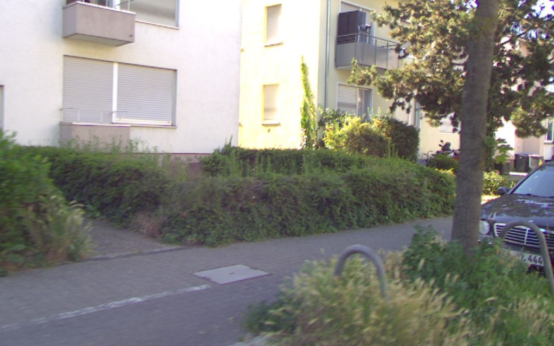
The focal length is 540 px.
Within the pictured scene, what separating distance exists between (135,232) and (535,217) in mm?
5049

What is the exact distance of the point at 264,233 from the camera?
799 cm

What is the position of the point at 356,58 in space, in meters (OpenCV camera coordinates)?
(2.92, -4.12, 20.30)

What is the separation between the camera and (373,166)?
1078 cm

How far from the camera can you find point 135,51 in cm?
1447

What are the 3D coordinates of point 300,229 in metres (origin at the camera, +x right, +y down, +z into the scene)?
(0.35, 0.86, 8.58)

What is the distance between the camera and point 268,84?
22.3 m

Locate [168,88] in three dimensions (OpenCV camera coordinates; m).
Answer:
(-3.19, -2.40, 15.53)

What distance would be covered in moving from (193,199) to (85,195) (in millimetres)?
2700

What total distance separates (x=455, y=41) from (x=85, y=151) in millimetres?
15059

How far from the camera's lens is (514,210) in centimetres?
644

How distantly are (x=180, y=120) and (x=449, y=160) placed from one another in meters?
12.0

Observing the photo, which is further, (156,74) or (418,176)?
(156,74)

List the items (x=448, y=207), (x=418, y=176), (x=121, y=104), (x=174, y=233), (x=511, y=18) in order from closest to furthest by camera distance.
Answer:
1. (x=174, y=233)
2. (x=418, y=176)
3. (x=448, y=207)
4. (x=121, y=104)
5. (x=511, y=18)

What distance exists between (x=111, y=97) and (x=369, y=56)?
1045 cm

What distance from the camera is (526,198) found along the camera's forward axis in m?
6.91

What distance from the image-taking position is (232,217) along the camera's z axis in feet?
25.5

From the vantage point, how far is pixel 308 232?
8.74 meters

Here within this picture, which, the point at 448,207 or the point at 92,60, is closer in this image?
the point at 448,207

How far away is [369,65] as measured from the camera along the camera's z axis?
18.1 m

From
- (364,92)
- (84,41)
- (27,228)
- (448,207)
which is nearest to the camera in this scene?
(27,228)

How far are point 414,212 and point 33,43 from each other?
31.2 feet

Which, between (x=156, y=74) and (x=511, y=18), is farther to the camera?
(x=511, y=18)
